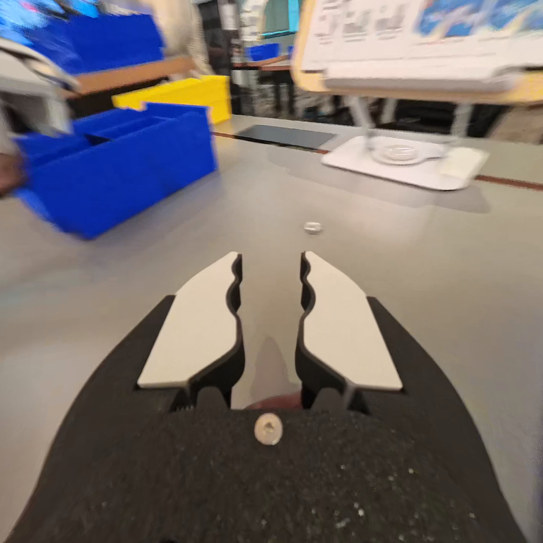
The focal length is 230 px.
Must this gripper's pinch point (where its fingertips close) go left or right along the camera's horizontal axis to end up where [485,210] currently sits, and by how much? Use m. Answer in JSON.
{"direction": "right", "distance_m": 0.269}

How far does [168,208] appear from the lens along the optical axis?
14.67 inches

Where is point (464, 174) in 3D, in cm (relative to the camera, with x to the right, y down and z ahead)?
(29.0, -14.6, 34.2)

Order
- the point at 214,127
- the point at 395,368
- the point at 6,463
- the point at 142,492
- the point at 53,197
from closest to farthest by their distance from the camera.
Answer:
the point at 142,492 < the point at 395,368 < the point at 6,463 < the point at 53,197 < the point at 214,127

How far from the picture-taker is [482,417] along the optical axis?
144 millimetres

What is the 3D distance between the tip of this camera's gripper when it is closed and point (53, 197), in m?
0.302

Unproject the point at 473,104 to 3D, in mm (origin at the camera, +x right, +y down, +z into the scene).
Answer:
(1078, -888, 1214)

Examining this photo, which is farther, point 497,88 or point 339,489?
point 497,88

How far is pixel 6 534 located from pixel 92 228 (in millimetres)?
305

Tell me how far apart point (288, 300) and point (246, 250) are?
0.306ft

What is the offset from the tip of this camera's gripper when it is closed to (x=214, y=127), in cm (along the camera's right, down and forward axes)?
(-16.7, -41.2, 52.5)

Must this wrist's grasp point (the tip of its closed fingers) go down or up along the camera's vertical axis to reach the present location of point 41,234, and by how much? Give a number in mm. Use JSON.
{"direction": "up", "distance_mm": 47}

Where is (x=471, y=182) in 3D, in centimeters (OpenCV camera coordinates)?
(29.3, -13.1, 33.3)

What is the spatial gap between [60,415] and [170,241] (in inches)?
8.00

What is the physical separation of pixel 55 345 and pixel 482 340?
37.0 cm

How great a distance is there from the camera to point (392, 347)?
72mm

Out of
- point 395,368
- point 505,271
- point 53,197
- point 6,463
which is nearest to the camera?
point 395,368

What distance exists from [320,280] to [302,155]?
0.437 metres

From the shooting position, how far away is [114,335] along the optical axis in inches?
8.50

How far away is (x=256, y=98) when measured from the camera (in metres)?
3.967

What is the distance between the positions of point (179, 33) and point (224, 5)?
0.697 feet

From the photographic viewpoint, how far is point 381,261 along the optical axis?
9.65 inches

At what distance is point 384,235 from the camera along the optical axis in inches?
10.72

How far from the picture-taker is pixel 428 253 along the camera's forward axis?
24.5 cm

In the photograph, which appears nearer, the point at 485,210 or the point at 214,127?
the point at 485,210

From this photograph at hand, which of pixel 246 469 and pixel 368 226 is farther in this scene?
pixel 368 226

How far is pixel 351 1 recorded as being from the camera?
29.2 centimetres
